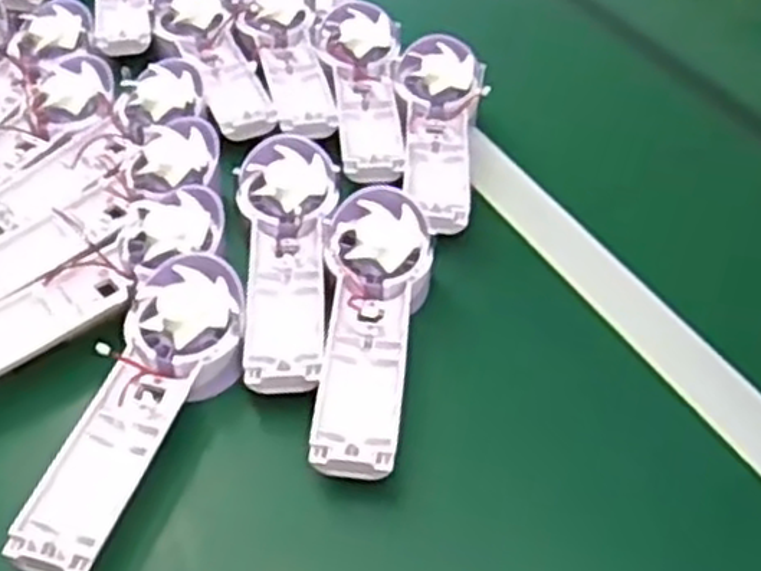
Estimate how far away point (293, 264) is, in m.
0.540
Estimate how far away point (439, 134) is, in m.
0.633
